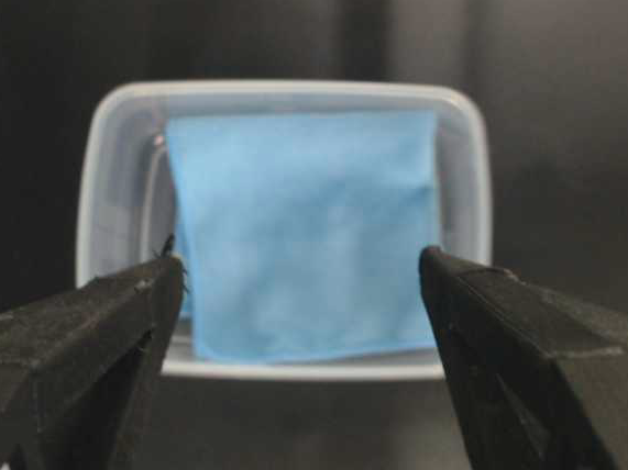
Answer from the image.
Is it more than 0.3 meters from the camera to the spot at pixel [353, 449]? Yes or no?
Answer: Yes
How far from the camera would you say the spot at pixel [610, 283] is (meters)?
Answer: 0.420 meters
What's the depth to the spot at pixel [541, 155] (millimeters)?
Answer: 433 millimeters
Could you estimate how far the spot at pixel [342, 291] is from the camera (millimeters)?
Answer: 402 millimeters
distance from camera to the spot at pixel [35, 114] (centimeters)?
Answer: 45.0 centimeters
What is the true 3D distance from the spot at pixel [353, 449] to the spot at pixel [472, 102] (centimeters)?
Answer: 22.5 centimeters
